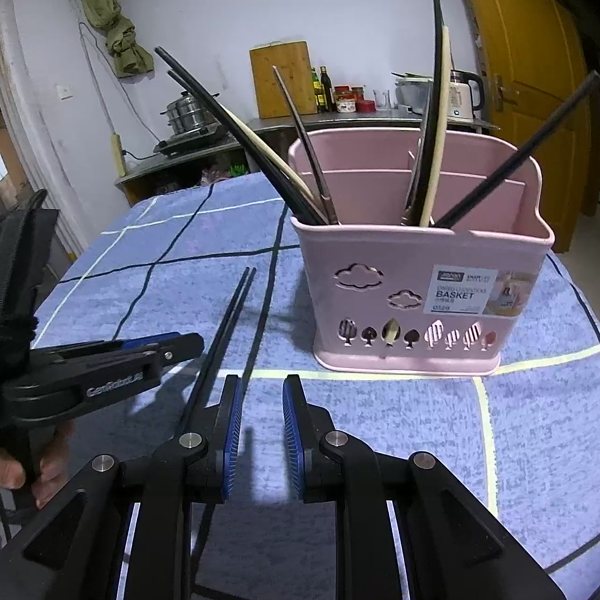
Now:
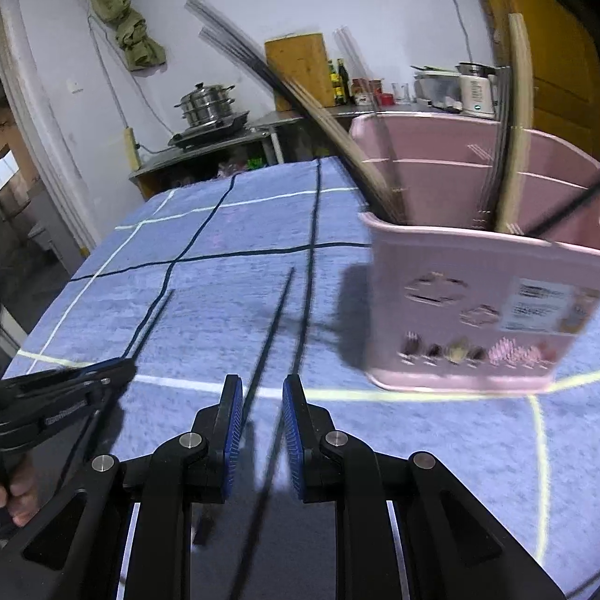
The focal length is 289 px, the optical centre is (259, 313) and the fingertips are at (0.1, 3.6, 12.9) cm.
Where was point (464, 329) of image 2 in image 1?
[393, 313]
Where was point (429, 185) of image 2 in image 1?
[359, 191]
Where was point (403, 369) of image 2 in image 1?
[344, 351]
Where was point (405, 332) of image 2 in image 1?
[341, 317]
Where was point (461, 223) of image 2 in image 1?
[392, 222]
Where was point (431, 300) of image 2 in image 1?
[357, 288]
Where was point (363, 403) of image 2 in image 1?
[310, 381]
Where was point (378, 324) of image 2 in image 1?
[318, 311]
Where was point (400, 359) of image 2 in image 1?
[341, 342]
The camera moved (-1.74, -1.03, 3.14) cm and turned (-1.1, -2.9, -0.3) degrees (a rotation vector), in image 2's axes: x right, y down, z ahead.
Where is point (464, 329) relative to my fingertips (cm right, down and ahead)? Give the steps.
Match in image 1: (393, 313)
Lens distortion: too large to triangulate
Depth by eye ≈ 11.4 cm
Right of the camera ≈ 10.0 cm
Down from the camera ≈ 0.8 cm
From the fingertips = (right, down, depth) - fingertips = (10.0, 0.8, 11.4) - (0.1, 3.6, 12.9) = (9.9, -2.8, -1.5) cm
Is that point where the fingertips would close? no
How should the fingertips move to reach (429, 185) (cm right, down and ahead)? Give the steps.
Match in image 1: (359, 191)
Lens distortion: too large to triangulate
Depth by eye ≈ 11.2 cm
Right of the camera ≈ 8.2 cm
Down from the camera ≈ -6.2 cm
From the fingertips = (right, down, depth) - fingertips = (8.2, -6.2, 11.2) - (0.1, 3.6, 12.9) = (8.1, -9.8, -1.7) cm
Is that point where the fingertips would close? no
